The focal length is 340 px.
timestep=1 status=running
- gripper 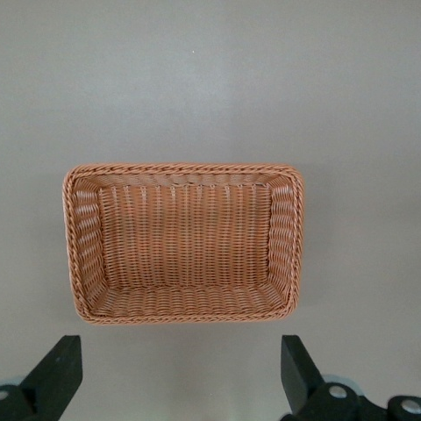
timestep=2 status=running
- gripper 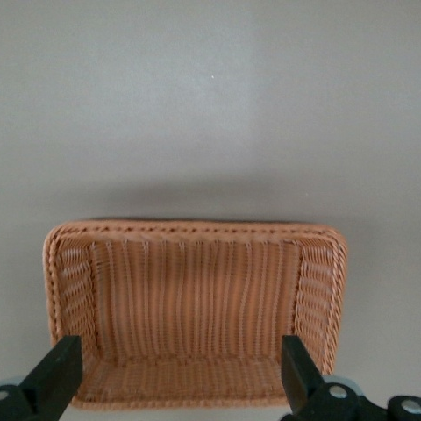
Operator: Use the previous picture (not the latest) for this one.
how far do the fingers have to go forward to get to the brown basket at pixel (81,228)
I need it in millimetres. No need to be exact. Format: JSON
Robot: {"value_mm": 338}
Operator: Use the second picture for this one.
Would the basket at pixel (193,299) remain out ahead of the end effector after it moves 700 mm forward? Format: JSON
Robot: {"value": false}
